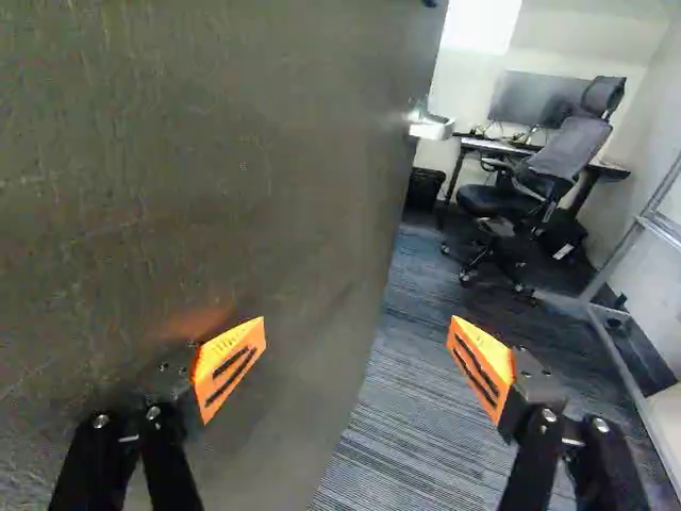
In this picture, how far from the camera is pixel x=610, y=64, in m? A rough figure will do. Roughly 1.89 m.
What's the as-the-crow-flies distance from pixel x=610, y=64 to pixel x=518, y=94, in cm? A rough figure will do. approx 69 cm
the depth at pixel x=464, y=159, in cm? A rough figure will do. Around 259 cm.
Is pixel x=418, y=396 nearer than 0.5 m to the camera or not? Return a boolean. false
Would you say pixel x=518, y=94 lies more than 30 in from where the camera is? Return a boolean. true
